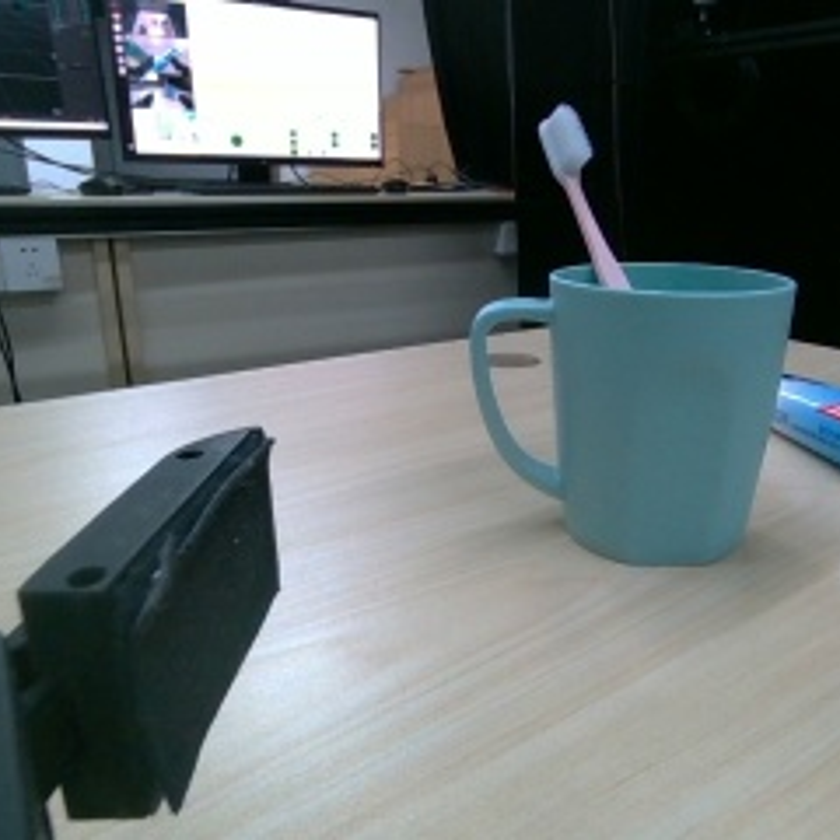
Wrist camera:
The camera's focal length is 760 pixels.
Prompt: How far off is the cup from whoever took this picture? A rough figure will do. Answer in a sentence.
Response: From the lens, the cup is about 253 mm away.

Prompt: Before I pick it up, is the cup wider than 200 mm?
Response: no

